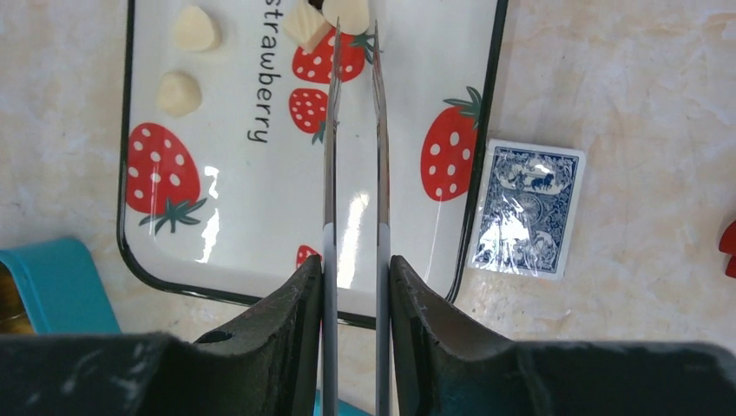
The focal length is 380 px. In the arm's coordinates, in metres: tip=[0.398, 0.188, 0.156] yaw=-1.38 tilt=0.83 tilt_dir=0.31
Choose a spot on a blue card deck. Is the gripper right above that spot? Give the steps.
Blue card deck: pixel (525, 208)
Going straight down, the gripper lands at: (383, 229)
Error right in the image ≈ 0.097 m
Error up in the image ≈ 0.018 m
Image right, in the arm's axes = (cos(yaw), sin(yaw)) = (cos(-1.38), sin(-1.38)) = (0.190, -0.982)
Image up, in the arm's axes = (-sin(yaw), cos(yaw)) = (0.982, 0.190)
Move = error right × image right + error up × image up = 0.097 × (0.190, -0.982) + 0.018 × (0.982, 0.190) = (0.036, -0.092) m
Goal = tip + move = (0.398, 0.188) + (0.036, -0.092) = (0.434, 0.096) m
Length of the move = √(0.036² + (-0.092)²) = 0.099 m
Lined up (within 0.02 m)? 0.099 ≥ 0.02, so no
